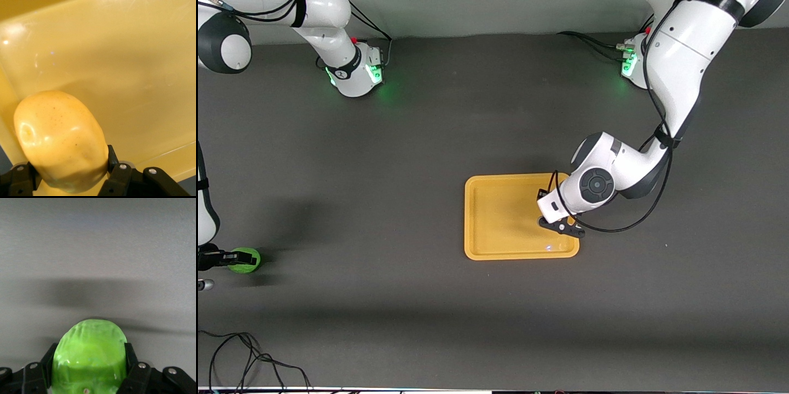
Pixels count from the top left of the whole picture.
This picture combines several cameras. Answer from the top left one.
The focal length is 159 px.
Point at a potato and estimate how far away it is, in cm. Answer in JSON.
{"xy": [58, 139], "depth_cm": 10.4}
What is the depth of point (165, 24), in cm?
16.6
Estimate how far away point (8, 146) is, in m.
0.151
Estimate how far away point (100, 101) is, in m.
0.179
